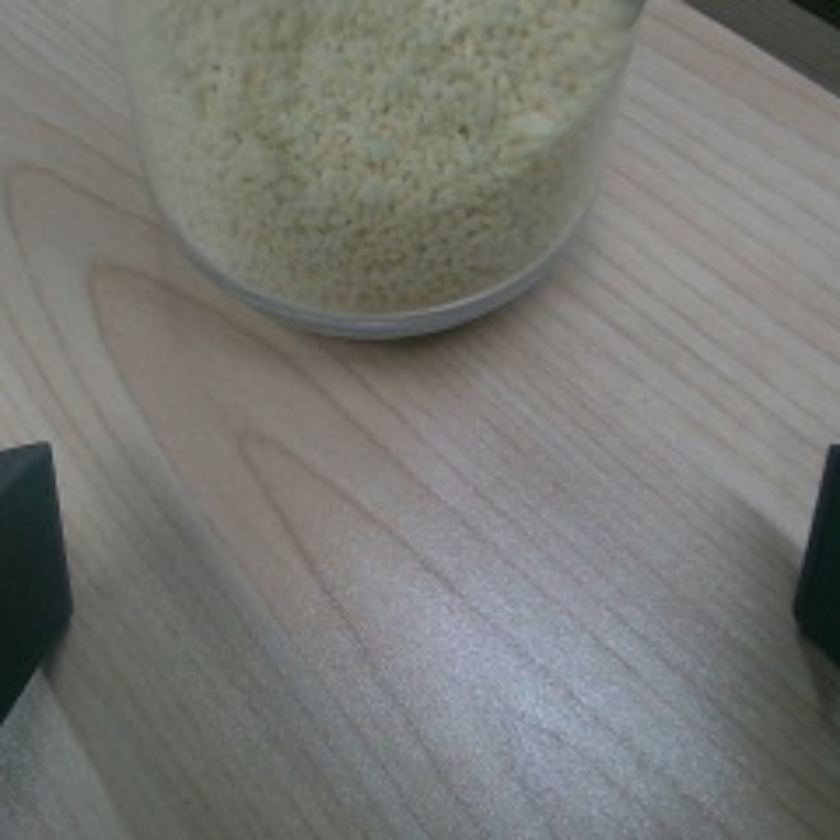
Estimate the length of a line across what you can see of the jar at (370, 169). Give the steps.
Actual size ≈ 6.0 cm
Endpoints: (148, 169), (582, 169)
Size in pixels = 582 − 148 = 434 px
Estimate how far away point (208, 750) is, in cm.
9.7
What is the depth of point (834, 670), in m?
0.102
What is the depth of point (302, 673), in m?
0.101
